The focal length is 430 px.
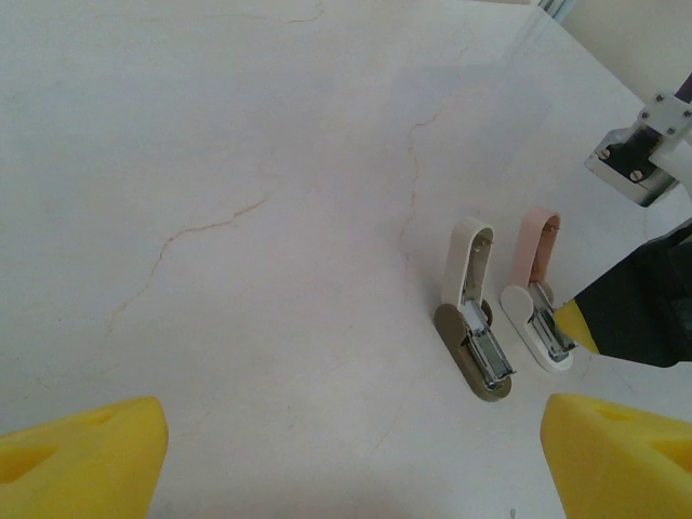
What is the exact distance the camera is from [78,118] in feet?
0.918

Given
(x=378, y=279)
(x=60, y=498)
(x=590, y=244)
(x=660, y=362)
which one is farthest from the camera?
(x=590, y=244)

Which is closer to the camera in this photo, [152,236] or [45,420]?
[45,420]

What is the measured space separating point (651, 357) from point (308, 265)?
0.197 metres

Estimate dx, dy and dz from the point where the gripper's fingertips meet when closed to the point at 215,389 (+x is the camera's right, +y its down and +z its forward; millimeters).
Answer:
(-68, 31, 121)

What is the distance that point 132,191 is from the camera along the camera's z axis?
10.33 inches

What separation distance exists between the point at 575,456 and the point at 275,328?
184 millimetres

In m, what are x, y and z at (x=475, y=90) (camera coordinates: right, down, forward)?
(0.146, -0.191, 0.479)

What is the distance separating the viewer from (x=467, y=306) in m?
0.267

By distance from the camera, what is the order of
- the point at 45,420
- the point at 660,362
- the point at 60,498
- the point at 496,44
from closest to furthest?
the point at 60,498 < the point at 45,420 < the point at 660,362 < the point at 496,44

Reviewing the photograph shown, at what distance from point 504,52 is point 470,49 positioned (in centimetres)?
6.0

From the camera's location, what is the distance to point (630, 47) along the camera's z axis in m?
0.677

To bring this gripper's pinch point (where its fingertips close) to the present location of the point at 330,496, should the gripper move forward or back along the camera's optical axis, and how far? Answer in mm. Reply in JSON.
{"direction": "forward", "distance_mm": 112}

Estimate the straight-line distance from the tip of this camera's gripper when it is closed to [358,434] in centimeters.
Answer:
14.5

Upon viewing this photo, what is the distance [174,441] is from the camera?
197 millimetres

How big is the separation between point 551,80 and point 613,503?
2.014ft

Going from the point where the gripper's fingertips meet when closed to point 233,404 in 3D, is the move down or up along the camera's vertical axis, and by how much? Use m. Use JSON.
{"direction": "down", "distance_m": 0.039}

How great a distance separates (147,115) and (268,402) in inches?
8.64

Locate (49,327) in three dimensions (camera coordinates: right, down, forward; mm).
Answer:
(-145, 33, 206)

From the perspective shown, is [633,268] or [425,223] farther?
[425,223]

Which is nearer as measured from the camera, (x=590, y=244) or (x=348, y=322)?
(x=348, y=322)

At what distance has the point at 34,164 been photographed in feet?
0.824

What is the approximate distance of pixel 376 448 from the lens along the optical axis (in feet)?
0.739

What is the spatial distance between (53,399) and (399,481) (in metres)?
0.171

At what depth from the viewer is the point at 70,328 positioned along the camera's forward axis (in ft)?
0.685

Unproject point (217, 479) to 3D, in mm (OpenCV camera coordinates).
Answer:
(-59, 101, 194)

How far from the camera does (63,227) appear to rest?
23.6 centimetres
